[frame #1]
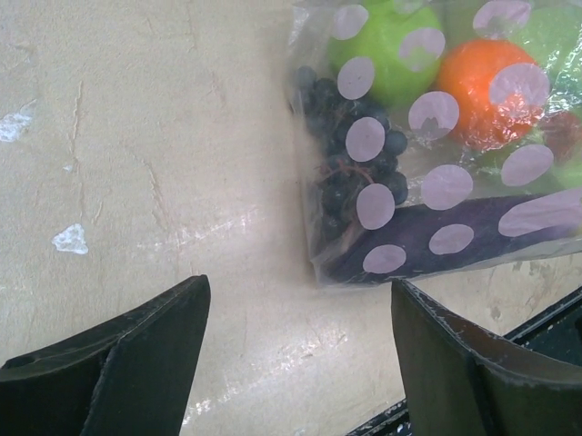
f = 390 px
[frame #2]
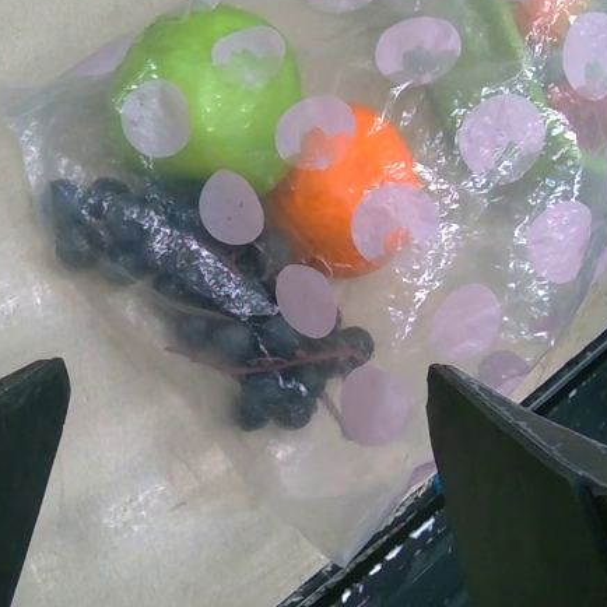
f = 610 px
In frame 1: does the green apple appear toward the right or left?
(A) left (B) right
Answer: (B) right
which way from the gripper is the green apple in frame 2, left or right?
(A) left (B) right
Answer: (A) left
